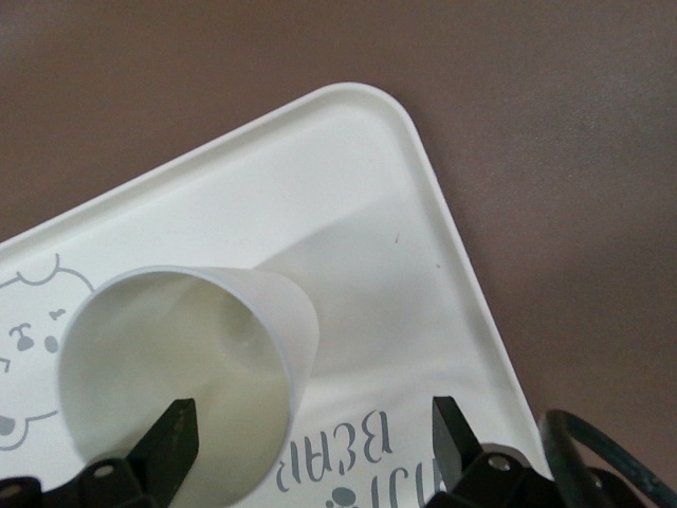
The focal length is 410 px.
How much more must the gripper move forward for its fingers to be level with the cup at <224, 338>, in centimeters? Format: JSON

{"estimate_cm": 3.7}

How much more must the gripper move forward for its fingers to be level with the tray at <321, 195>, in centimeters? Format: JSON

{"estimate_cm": 4.2}

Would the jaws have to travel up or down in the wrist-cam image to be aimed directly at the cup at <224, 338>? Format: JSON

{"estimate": "up"}

